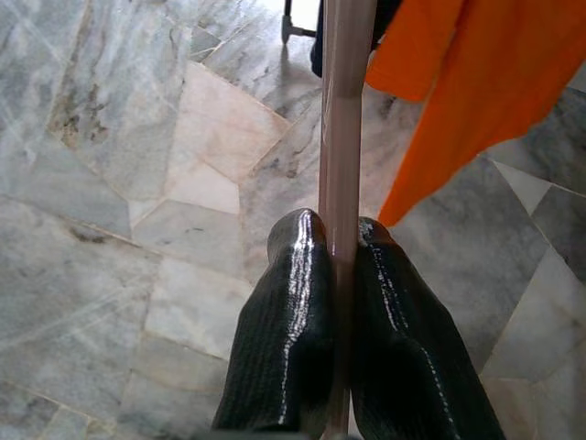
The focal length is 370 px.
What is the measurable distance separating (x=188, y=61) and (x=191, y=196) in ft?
1.231

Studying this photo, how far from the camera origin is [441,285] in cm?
75.2

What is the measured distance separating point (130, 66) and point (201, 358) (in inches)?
28.31

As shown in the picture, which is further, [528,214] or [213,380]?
[528,214]

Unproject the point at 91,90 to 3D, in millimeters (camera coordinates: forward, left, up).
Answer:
(898, 488, 305)

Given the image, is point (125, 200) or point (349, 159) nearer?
point (349, 159)

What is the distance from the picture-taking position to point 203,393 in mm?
677

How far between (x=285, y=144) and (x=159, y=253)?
1.174 ft

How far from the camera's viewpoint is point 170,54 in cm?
94.3

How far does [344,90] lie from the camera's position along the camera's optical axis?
0.077 metres

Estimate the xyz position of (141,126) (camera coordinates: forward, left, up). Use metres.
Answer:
(0.861, 0.351, 0.210)

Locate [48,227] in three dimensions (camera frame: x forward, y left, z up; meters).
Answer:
(0.778, 0.511, -0.023)

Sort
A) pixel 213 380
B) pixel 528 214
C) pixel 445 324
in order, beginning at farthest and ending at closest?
1. pixel 528 214
2. pixel 213 380
3. pixel 445 324

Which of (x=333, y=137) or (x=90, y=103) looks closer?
(x=333, y=137)

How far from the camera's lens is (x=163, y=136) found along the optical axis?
0.850m

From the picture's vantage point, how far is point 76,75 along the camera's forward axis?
36.00 inches

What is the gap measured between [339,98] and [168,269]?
72.7 centimetres

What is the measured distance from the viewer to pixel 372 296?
0.214 ft

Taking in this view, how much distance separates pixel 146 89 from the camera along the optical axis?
0.900 metres

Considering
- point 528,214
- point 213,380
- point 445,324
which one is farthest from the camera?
point 528,214

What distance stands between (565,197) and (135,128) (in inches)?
39.20

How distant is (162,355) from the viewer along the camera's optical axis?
0.697 m

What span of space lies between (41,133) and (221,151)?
1.376ft
